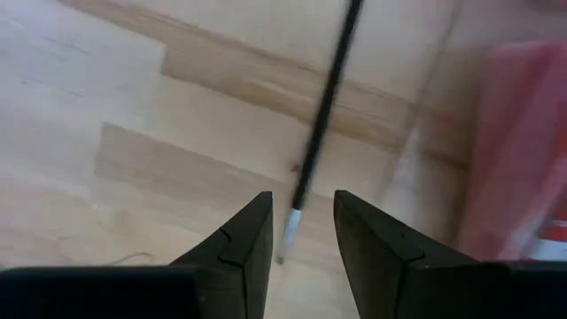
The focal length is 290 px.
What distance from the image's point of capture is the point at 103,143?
5.63 inches

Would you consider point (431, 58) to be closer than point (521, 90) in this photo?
No

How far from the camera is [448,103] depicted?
13.5 centimetres

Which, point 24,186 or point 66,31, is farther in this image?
point 24,186

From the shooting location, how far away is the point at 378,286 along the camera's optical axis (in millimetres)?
77

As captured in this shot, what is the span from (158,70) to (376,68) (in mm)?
100

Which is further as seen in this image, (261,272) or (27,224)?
(27,224)

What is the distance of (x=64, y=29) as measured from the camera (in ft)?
0.414

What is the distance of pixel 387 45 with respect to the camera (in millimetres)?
128

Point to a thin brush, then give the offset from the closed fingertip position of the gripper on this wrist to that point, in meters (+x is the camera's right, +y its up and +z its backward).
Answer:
[321,120], offset (0.008, 0.037, -0.029)

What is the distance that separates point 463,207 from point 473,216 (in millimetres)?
19

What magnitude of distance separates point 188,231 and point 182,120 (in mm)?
62

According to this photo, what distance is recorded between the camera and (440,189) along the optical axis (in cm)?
14.8

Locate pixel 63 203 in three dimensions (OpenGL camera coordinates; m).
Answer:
(-0.118, -0.024, -0.154)

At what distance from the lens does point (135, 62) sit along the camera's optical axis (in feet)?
0.429

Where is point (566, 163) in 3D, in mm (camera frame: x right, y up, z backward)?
(94, -2, -95)

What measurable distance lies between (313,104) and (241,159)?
44 mm

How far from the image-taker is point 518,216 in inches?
4.32
